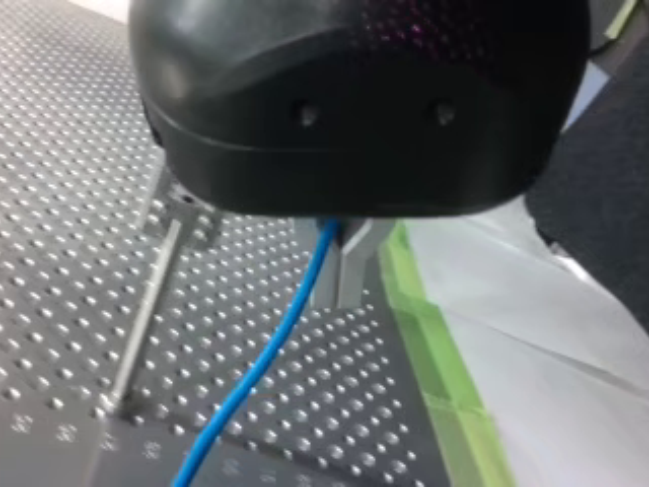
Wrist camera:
Q: What's the depth of the plain post located at column 149, row 313 in this frame?
A: 27.5 centimetres
Q: Which is the far one, the surface at column 473, row 232 or the green tape located at column 422, row 335?
A: the surface at column 473, row 232
Q: How much distance lies between the plain post located at column 149, row 313 and the green tape located at column 422, row 335, point to point?
A: 26.3 centimetres
Q: Who is nearer to the camera, the surface at column 232, row 368 or the surface at column 76, row 49?
A: the surface at column 232, row 368
Q: Could you tell me how far apart the surface at column 619, row 191 and the surface at column 76, row 49 really are?
A: 68.2 centimetres
Q: distance from camera to the surface at column 410, row 256?
A: 59.0 centimetres
